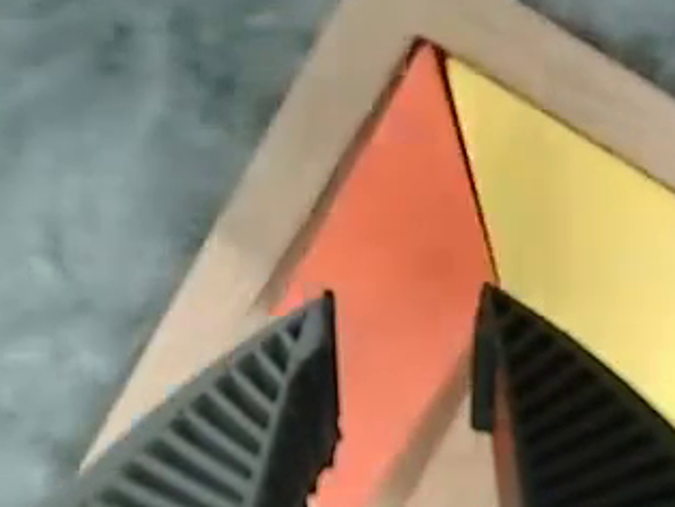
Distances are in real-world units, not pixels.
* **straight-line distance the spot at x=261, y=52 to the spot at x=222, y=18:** 0.6cm
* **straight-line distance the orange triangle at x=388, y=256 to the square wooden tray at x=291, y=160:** 1.8cm
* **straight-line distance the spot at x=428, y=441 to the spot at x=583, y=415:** 4.2cm
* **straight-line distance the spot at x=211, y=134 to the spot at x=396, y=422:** 4.7cm
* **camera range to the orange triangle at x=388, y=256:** 12.9cm
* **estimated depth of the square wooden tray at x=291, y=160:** 12.5cm
